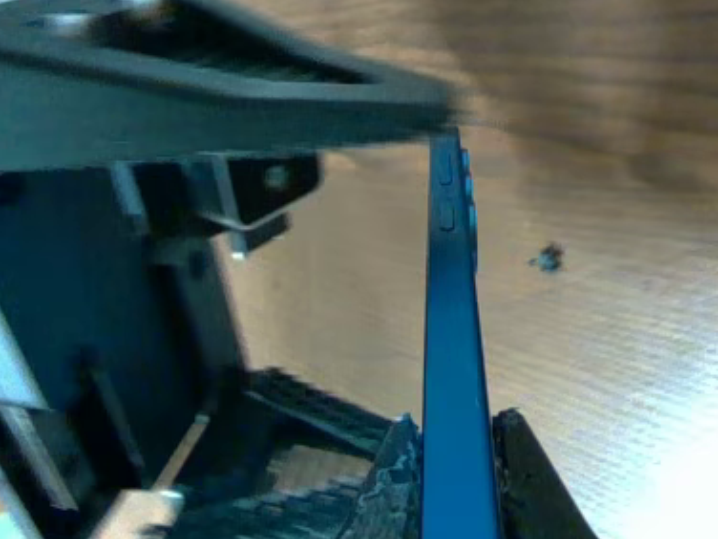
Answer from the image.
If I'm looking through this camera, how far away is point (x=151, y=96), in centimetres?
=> 9.1 cm
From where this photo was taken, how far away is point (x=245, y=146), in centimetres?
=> 9.7 cm
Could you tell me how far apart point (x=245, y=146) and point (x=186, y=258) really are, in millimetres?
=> 79 mm
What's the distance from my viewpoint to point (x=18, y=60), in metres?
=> 0.089 m
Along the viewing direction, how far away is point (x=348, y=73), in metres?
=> 0.109 m
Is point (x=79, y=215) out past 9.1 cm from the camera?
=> yes
